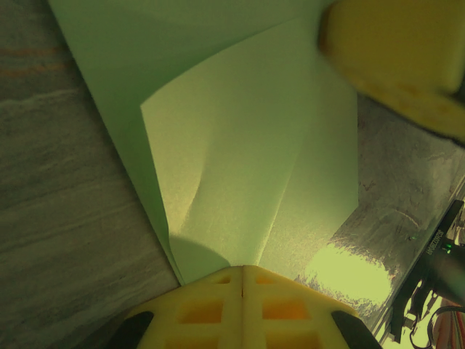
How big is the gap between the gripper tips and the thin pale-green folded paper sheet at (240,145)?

About 4.5 centimeters

